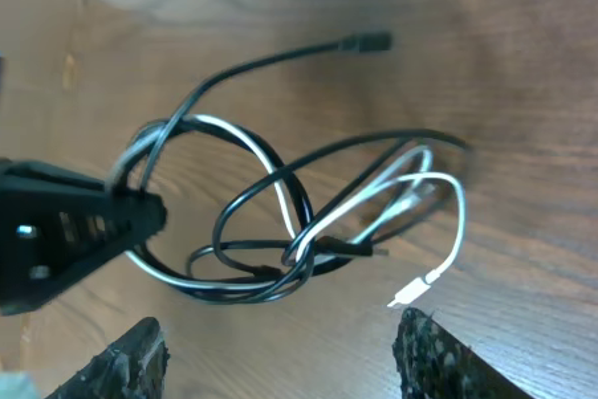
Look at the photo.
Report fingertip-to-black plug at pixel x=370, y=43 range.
317 mm.

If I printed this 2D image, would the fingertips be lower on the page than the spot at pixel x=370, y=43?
Yes.

